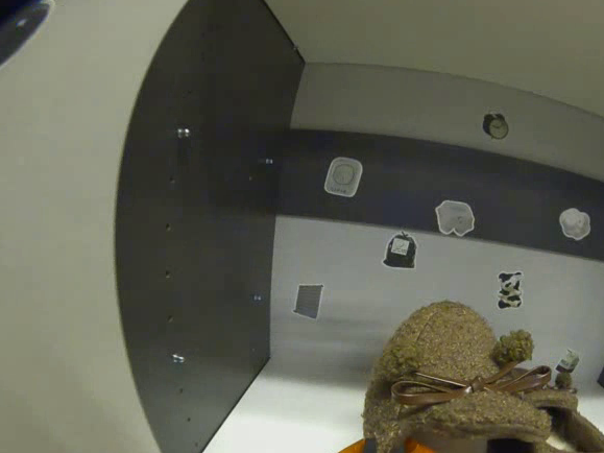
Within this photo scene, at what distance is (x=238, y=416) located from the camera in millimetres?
279

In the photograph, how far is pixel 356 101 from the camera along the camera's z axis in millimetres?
378

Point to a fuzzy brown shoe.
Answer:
(455, 376)

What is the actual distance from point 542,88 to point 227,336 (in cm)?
48.2

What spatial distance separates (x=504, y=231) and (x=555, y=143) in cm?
15.3

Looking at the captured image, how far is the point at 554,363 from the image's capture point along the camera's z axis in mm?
325

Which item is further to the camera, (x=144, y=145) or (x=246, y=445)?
(x=246, y=445)

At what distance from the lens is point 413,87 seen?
1.191 ft

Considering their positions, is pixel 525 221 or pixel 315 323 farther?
pixel 315 323

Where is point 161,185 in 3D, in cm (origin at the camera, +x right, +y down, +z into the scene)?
(-8.7, -3.2, 19.2)

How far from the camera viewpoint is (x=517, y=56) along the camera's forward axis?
263 millimetres

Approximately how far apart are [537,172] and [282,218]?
1.043 ft

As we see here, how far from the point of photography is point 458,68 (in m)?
0.334

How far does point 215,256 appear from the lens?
0.880ft

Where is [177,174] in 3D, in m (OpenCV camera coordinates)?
(-0.082, -0.041, 0.208)

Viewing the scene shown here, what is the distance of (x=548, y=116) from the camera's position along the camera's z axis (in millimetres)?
320

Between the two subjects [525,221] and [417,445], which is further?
[525,221]

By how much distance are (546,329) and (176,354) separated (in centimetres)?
42.9
